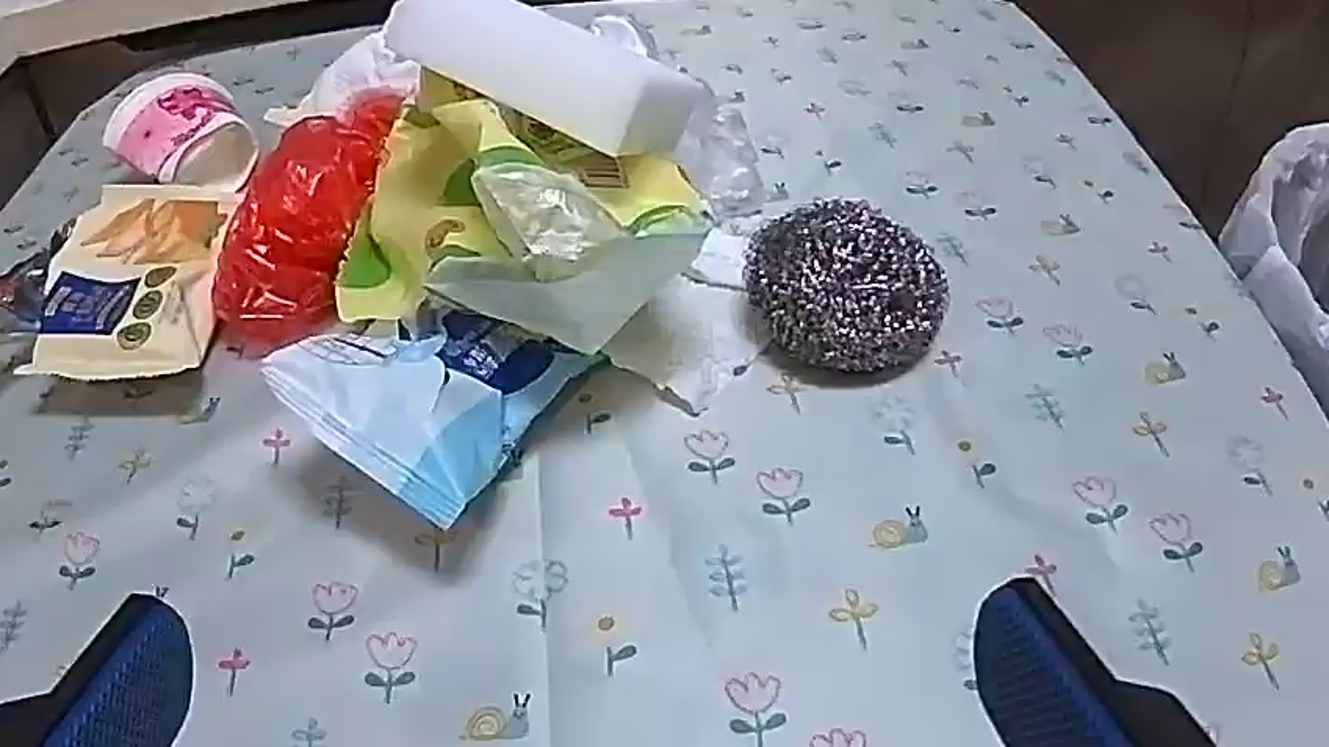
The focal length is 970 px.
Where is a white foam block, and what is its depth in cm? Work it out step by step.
Location: (619, 102)
Endpoints: (525, 113), (565, 23)
Size in the image = sqrt((565 - 525)^2 + (113 - 23)^2) = 98 px
True size: about 3.4 cm
Depth = focal length * true size / size in the image = 970 * 3.4 / 98 = 33.7 cm
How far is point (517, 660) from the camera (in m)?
0.27
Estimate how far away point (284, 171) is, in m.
0.39
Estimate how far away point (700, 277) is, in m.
0.40
